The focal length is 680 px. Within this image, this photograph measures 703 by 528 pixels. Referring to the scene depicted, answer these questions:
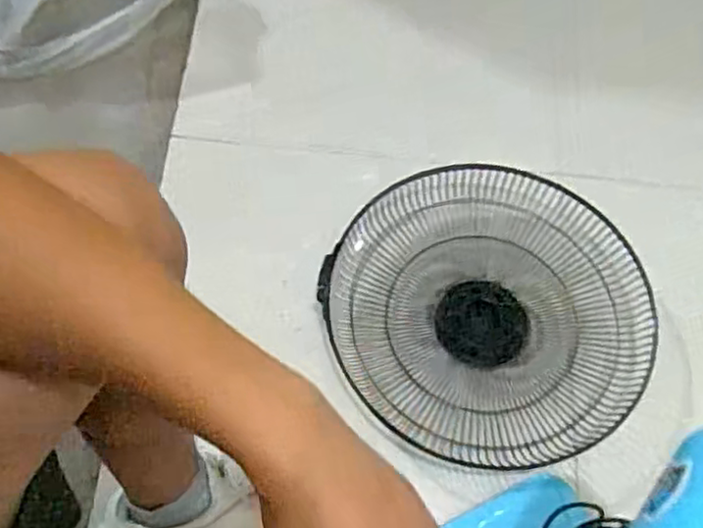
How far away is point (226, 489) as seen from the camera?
2.351 ft

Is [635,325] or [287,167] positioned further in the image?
[287,167]

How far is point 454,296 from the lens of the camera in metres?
0.944

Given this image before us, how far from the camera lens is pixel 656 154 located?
1.112 m

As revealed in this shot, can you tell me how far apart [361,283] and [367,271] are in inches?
0.79

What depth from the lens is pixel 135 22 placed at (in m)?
1.119

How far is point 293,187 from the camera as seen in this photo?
1.057m

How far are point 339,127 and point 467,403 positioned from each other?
1.922ft

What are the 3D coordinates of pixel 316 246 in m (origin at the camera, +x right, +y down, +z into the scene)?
(-0.054, -0.024, 1.059)

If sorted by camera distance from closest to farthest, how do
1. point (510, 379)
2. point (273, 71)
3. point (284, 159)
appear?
point (510, 379) < point (284, 159) < point (273, 71)

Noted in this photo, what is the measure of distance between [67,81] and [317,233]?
1.474ft

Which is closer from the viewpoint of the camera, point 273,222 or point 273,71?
point 273,222

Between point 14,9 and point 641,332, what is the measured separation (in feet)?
3.473

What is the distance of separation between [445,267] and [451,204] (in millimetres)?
106

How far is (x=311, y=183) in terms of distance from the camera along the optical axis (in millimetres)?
1053

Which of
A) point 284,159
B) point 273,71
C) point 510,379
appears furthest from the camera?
point 273,71

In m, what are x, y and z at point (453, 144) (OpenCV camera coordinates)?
(0.181, -0.207, 1.234)

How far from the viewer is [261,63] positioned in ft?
3.891

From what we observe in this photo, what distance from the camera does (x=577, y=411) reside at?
862 mm

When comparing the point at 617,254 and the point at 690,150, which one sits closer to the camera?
the point at 617,254

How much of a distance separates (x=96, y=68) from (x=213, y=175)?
253 millimetres

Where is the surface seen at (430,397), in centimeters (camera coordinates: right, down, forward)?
(10.6, 17.8, 88.7)

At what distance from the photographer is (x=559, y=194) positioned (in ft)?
3.253
